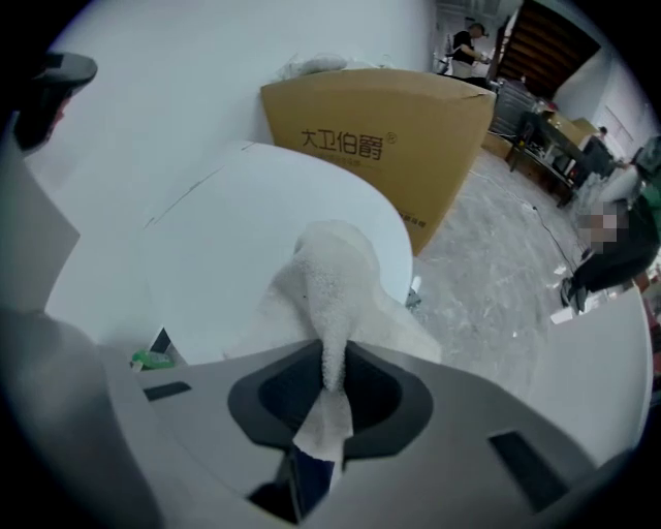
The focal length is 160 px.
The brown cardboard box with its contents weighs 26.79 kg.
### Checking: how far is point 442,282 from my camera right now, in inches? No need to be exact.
25in.

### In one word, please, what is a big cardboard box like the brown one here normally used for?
Packaging

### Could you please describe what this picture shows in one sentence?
A gripper holds a white cloth over a white, rounded surface, with a big brown cardboard box behind it and people in a cluttered room in the background.

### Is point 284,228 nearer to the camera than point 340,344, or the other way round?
Point 340,344.

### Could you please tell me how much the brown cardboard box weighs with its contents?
The brown cardboard box weighs 26.79 kg with its contents.

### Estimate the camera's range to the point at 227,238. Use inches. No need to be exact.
8in.

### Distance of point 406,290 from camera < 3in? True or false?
False.

